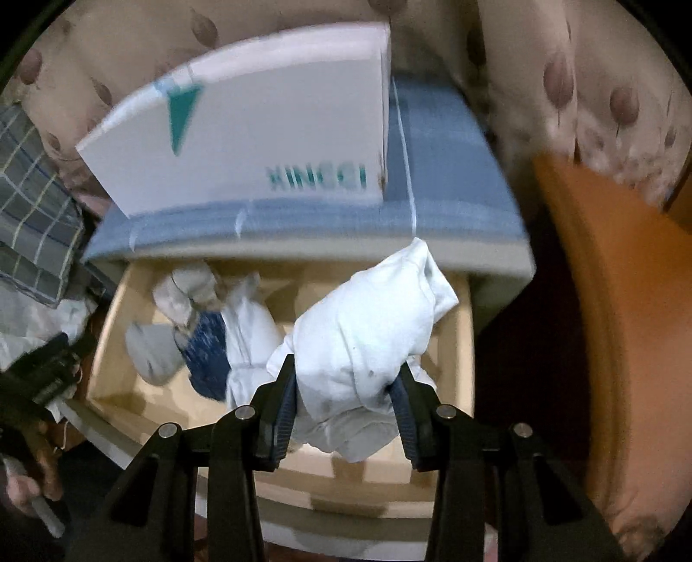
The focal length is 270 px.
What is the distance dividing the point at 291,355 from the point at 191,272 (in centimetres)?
25.1

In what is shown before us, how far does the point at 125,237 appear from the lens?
0.194m

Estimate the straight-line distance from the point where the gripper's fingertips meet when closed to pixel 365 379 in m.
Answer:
0.033

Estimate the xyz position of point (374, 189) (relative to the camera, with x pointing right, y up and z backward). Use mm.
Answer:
(20, 71, -171)

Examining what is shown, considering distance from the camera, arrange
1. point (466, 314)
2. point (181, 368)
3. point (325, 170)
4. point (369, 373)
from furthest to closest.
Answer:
point (181, 368) → point (466, 314) → point (325, 170) → point (369, 373)

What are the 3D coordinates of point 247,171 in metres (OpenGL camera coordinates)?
(-0.070, 0.086, -0.167)

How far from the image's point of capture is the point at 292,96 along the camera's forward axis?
11.3cm

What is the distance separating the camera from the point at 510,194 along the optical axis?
178mm

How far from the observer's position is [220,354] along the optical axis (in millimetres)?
257

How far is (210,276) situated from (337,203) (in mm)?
199

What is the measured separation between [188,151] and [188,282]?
0.602 ft

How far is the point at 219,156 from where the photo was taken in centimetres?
15.5

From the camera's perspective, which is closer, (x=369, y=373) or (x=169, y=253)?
(x=369, y=373)

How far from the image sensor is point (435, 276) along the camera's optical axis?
0.366 feet

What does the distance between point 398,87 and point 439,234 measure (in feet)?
0.988

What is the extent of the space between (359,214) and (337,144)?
0.051 meters

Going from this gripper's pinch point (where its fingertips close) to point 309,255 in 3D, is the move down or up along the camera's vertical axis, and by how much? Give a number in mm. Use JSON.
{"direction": "up", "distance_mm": 61}

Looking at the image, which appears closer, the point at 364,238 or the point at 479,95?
the point at 364,238

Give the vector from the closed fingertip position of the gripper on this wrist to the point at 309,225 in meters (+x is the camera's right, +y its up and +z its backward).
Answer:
(-0.025, 0.082, -0.045)

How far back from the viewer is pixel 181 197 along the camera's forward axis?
19.3cm

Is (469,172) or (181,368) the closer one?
(469,172)

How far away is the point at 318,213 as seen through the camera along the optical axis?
0.586 feet

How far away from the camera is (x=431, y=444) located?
6.4 cm

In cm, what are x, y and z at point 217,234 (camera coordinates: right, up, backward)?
(-9.6, 4.4, -18.2)

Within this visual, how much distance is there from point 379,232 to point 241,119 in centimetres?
11.6

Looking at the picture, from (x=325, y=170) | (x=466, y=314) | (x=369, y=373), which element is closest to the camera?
(x=369, y=373)

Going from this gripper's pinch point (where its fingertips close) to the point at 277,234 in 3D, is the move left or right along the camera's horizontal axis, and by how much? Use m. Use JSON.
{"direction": "left", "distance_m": 0.047}
